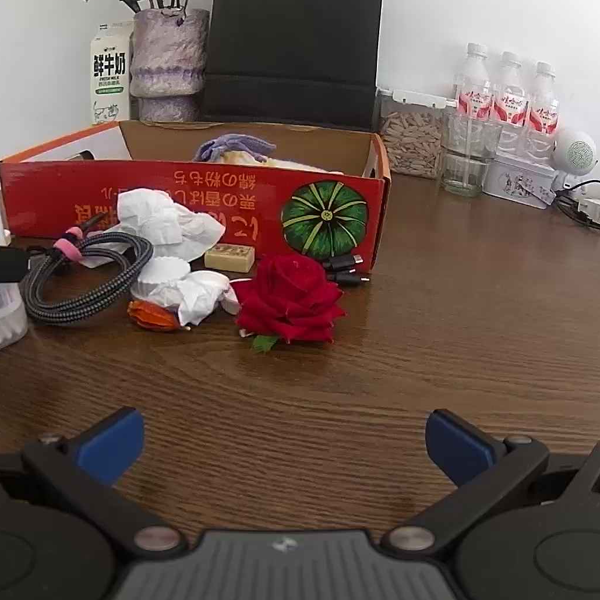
<question>Does the milk carton seen at (112, 47) have to move left or right to be centred horizontally in the picture?</question>
<answer>Right.</answer>
<question>Considering only width, is the red rose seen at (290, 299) too wide to pass between fingers opened to 2.4 cm? (Y/N)</question>
<answer>Y.</answer>
<question>Destination is the red rose. Moving the milk carton seen at (112, 47) there: closer to the camera or farther from the camera?</question>
<answer>Closer.</answer>
<question>The milk carton seen at (112, 47) stays put; if you carried the red rose there, would you move it right or left across the image?</question>
<answer>Left.</answer>
<question>In camera depth, does carrying the small yellow block seen at (228, 257) to the milk carton seen at (112, 47) take it farther from the lens or closer to the lens?</question>
<answer>Farther.</answer>
<question>Compared with the milk carton seen at (112, 47), is the small yellow block seen at (228, 257) further right or left in the photo?</question>
<answer>Right.</answer>
<question>The milk carton seen at (112, 47) doesn't move. Which direction in the frame, up or down, does the red rose have to travel to reach it?</question>
<answer>Up.</answer>
